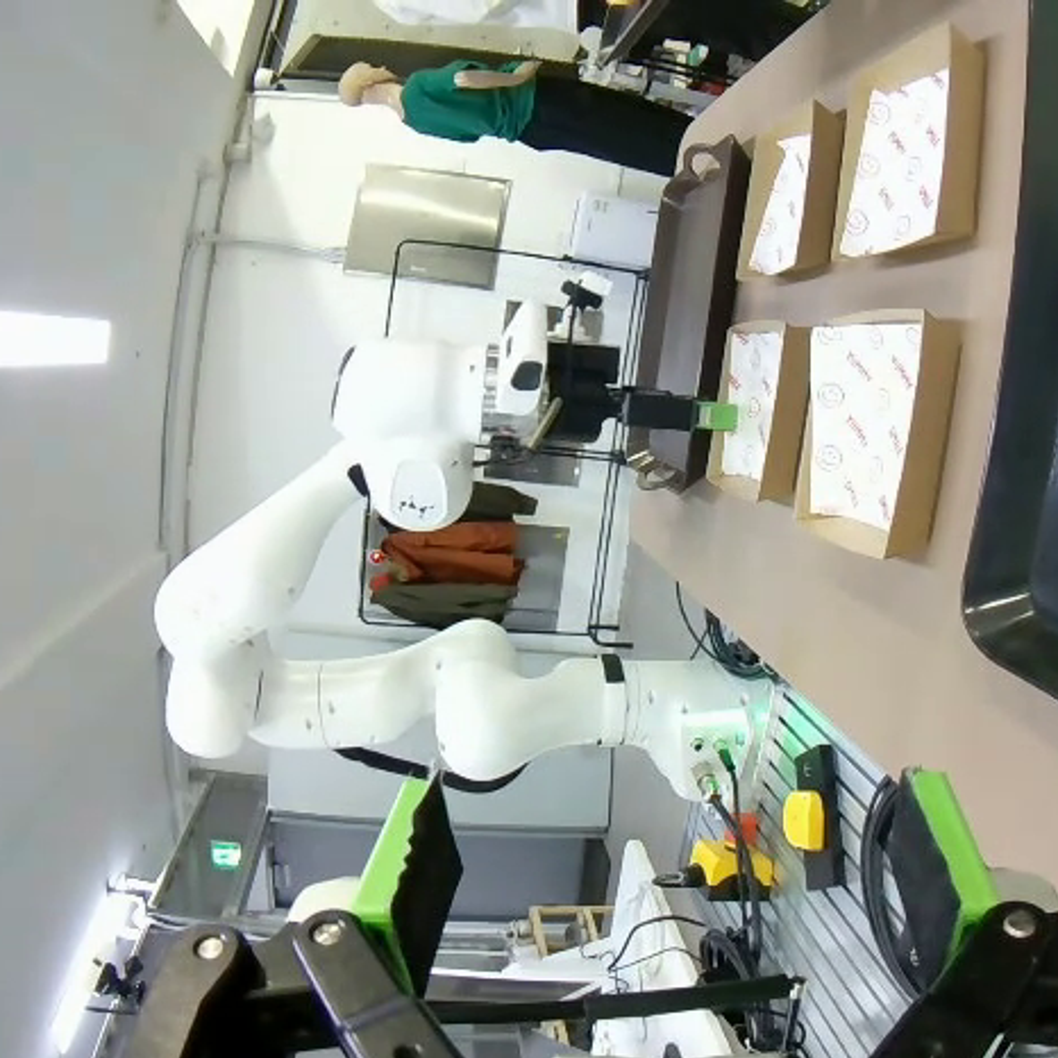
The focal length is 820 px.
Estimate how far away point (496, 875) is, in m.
4.75
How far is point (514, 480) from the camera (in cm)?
446.6
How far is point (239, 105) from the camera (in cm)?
365.7
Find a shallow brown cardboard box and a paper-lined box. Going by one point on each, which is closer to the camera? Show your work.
Shallow brown cardboard box: at (907, 534), depth: about 46.6 cm
Paper-lined box: at (766, 364), depth: about 66.3 cm
Comparison: 46.6 < 66.3
Closer to the camera: shallow brown cardboard box
